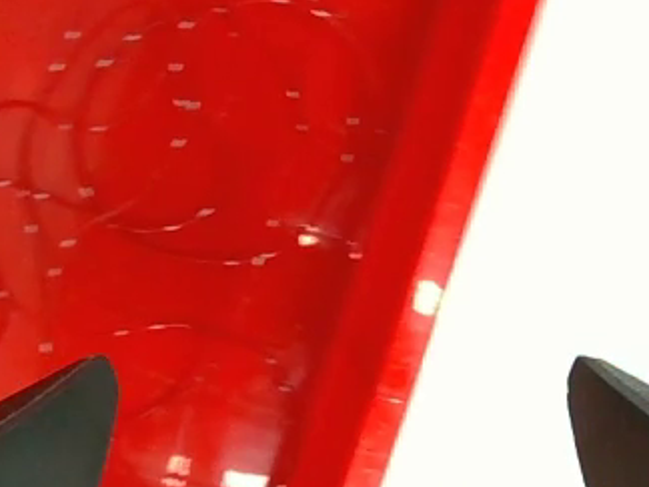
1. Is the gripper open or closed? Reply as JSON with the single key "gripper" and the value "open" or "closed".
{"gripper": "open"}
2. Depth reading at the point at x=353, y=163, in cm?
Around 31.5 centimeters.
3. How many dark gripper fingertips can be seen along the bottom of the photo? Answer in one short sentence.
Two dark gripper fingertips can be seen.
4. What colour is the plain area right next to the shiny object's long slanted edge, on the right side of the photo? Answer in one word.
White
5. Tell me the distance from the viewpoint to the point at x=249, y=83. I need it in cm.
Around 31.0 centimeters.
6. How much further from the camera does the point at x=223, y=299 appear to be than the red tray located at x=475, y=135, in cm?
Around 7.2 centimeters.
